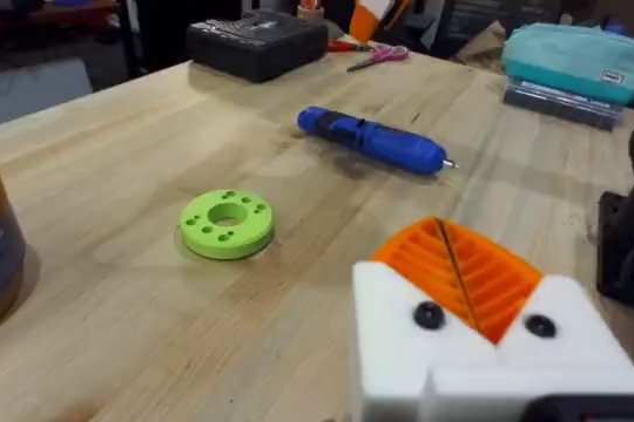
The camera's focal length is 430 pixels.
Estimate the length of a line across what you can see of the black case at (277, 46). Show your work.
Real size ≈ 26.5 cm
Edge pixels: (187, 46), (326, 46)
Apparent size = 326 - 187 = 139 px
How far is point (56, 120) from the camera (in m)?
0.558
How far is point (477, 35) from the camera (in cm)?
145.2
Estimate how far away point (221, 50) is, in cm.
72.2
